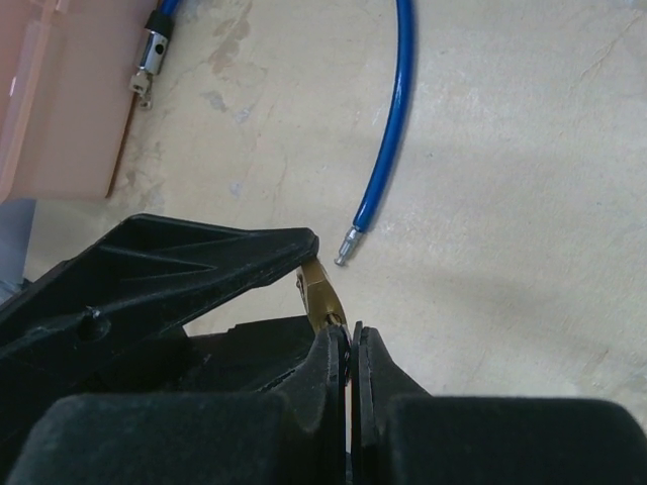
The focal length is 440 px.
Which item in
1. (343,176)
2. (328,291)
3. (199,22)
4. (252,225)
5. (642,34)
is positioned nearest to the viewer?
(328,291)

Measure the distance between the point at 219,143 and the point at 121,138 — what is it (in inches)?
5.61

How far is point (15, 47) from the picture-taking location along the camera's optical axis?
391mm

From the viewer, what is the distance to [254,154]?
410 mm

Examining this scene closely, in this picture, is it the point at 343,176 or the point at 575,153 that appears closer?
the point at 575,153

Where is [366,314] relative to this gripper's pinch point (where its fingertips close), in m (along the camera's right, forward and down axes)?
(0.025, 0.193, 0.028)

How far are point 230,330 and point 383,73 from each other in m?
0.24

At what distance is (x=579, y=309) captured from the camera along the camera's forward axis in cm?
26.3

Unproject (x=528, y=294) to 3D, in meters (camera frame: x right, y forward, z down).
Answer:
(0.135, 0.279, 0.034)

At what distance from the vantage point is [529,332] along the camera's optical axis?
27.8 cm

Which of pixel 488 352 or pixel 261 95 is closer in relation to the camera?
pixel 488 352

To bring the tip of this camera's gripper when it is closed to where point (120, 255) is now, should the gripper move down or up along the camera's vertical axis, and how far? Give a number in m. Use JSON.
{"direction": "up", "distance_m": 0.023}

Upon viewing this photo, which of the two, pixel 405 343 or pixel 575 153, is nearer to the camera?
pixel 575 153

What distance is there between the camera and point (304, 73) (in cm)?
38.5

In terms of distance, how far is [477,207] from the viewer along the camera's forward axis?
11.81 inches

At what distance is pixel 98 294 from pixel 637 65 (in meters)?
0.32

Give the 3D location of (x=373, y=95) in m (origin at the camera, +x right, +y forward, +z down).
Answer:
(0.040, 0.348, -0.117)

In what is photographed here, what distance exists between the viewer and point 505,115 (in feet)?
0.96

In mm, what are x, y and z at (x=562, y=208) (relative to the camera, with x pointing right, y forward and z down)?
(154, 271, -22)

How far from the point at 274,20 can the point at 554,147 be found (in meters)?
0.27

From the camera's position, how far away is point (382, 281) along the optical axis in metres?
0.34

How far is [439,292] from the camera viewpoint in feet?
1.02

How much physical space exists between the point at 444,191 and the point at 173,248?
200mm

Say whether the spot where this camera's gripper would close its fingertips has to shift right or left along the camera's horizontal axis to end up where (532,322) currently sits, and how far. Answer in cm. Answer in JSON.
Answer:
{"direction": "right", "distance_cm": 12.8}

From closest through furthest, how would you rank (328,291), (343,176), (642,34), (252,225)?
(328,291)
(642,34)
(343,176)
(252,225)

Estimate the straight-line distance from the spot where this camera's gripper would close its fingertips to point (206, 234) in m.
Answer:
0.07

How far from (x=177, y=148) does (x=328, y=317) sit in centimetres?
35.9
